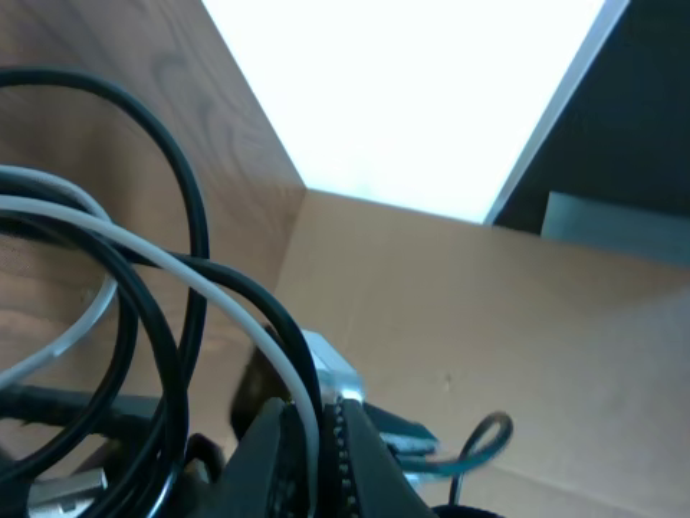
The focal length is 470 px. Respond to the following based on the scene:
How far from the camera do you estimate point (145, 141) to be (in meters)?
0.426

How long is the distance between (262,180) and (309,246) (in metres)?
0.237

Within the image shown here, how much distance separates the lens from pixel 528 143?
57.4cm

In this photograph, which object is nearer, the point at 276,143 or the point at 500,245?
the point at 276,143

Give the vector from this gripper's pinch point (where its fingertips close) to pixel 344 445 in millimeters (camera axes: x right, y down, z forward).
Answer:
(7, -4, -20)

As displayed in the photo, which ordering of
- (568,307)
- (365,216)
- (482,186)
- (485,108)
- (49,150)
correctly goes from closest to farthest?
(49,150)
(485,108)
(482,186)
(568,307)
(365,216)

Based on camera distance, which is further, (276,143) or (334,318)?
(334,318)

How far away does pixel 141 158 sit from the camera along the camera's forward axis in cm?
42.8

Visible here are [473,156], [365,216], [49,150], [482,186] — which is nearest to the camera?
[49,150]

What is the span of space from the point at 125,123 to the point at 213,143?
0.162 metres

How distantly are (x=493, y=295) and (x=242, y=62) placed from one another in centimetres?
58.5

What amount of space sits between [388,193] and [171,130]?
49.3 centimetres

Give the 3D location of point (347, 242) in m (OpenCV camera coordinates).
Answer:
(0.002, -0.033, 0.931)

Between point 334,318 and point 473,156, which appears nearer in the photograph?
point 473,156

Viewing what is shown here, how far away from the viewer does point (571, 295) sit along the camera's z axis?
0.845 meters

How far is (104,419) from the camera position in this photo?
16.0cm

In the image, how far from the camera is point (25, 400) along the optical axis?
0.145 metres

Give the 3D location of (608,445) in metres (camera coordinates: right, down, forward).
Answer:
(0.426, 0.302, 0.781)

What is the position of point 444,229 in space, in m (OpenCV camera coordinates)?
(0.190, -0.057, 0.912)

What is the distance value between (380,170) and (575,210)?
14.93 inches

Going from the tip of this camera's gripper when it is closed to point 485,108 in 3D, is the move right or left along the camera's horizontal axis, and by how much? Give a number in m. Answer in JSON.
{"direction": "right", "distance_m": 0.161}

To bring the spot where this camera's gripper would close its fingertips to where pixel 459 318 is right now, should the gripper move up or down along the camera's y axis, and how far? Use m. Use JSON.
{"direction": "down", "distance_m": 0.075}

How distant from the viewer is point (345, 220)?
94.3cm

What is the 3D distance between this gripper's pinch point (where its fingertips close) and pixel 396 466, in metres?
0.031

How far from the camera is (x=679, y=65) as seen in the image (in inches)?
21.71

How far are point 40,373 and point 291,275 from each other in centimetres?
58.4

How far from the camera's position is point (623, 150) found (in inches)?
28.18
